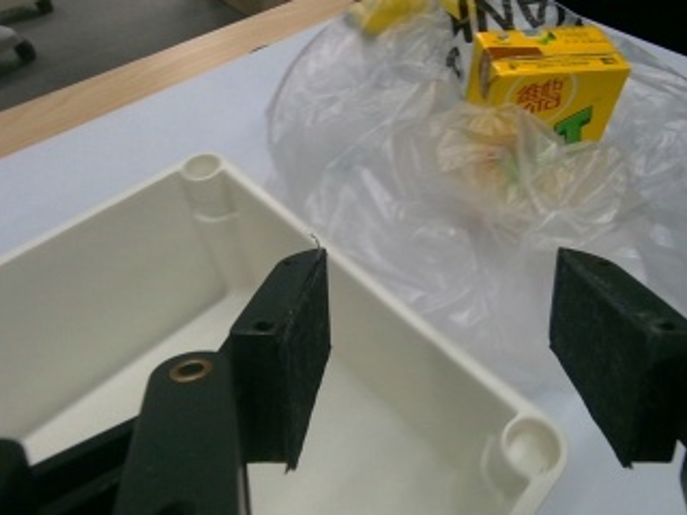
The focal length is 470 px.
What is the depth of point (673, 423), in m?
0.073
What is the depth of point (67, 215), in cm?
29.1
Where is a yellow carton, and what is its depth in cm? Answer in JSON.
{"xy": [552, 69], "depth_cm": 20.4}
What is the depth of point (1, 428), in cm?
19.8
